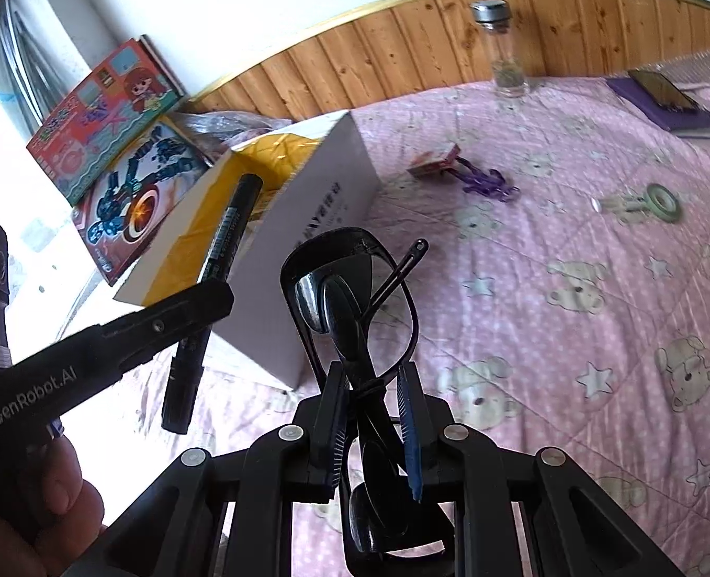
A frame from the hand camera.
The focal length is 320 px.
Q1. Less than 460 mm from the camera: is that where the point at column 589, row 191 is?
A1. yes

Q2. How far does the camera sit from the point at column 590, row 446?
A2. 15.1 cm or so.

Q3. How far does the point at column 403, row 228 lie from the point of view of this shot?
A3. Close to 35.3 cm.

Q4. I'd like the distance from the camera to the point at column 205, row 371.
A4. That's 35.4 cm.

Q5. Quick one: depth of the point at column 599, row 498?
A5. Approximately 4.4 cm.

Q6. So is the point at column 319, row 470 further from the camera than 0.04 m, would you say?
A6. yes

